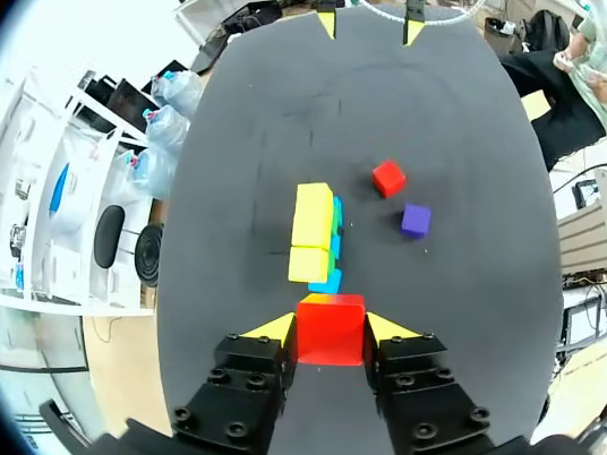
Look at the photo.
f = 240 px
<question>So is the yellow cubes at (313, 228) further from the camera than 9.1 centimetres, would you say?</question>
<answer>yes</answer>
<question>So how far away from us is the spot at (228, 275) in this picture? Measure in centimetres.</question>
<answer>I'd estimate 34.6 centimetres.</answer>
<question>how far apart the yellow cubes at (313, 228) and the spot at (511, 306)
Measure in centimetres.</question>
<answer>That's roughly 27.4 centimetres.</answer>
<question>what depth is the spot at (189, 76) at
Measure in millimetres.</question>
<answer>That's 1297 millimetres.</answer>
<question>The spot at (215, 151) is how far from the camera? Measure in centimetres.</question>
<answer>Close to 41.7 centimetres.</answer>
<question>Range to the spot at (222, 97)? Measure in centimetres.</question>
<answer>It's 45.9 centimetres away.</answer>
